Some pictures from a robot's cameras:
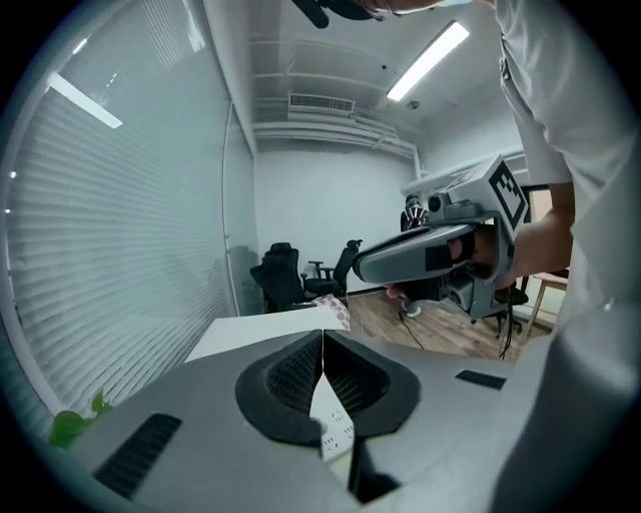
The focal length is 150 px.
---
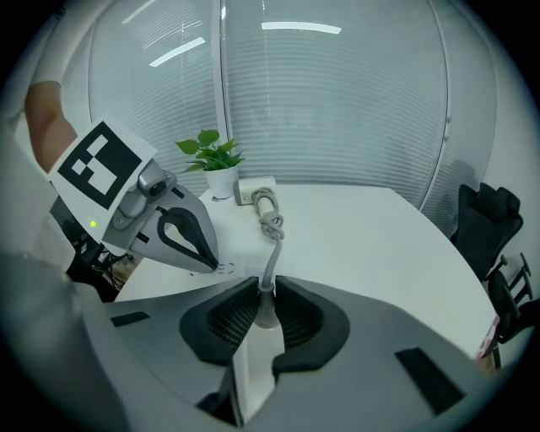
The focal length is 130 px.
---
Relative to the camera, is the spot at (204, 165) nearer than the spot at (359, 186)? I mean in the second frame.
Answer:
yes
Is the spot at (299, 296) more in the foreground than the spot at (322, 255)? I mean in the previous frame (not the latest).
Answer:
yes
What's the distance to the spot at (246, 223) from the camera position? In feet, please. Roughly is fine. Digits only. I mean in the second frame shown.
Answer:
1
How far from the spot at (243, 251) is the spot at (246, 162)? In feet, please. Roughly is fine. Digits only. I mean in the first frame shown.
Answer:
4
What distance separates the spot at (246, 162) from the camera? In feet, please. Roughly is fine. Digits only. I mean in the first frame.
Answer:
5
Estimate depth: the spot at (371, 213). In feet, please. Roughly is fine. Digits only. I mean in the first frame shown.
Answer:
9
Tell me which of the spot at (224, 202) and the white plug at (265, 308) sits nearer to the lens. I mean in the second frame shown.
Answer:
white plug at (265, 308)
